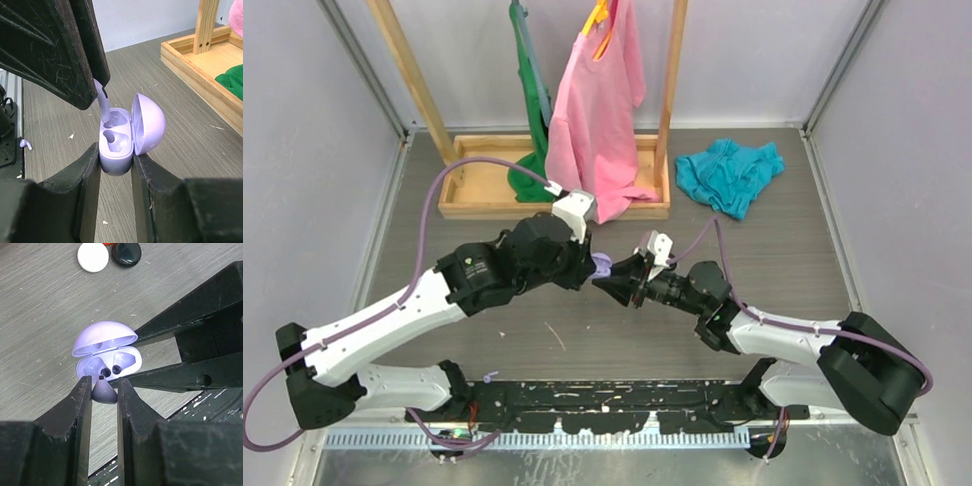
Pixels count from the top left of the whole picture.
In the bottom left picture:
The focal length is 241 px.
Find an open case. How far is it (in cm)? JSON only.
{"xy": [107, 357], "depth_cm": 17.3}
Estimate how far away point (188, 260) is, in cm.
42.1
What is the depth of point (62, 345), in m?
0.376
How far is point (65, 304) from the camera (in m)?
0.380
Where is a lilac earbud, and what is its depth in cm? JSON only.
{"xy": [105, 392], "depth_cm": 14.4}
